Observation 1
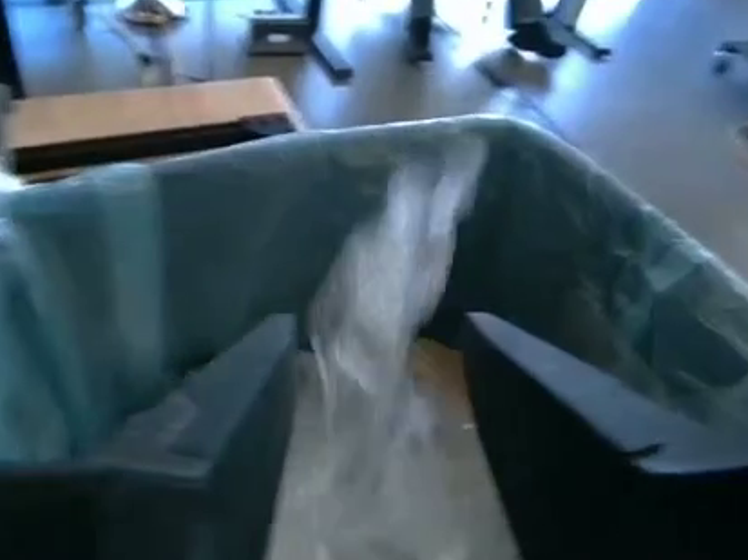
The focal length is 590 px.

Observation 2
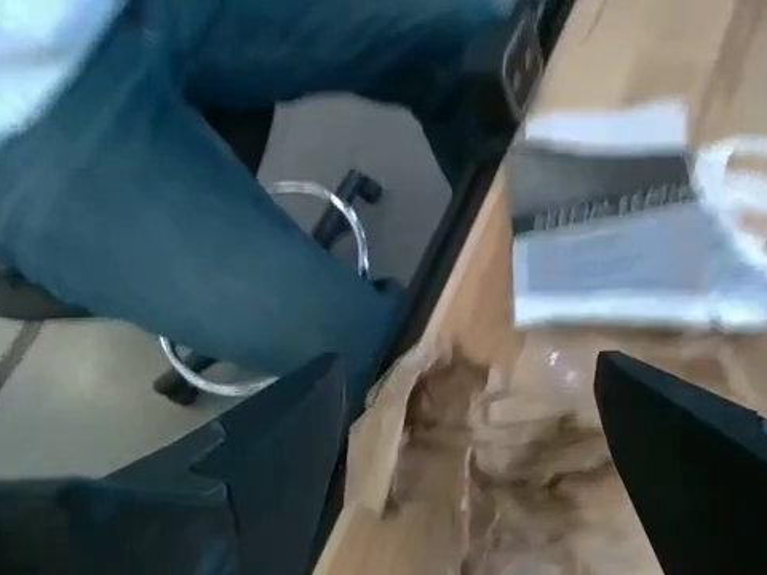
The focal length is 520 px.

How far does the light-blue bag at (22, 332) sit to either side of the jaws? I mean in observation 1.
Left 3.9 inches
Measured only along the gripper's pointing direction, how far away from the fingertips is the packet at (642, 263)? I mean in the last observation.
5.4 inches
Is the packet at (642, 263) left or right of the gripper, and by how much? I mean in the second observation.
Right 3.6 inches
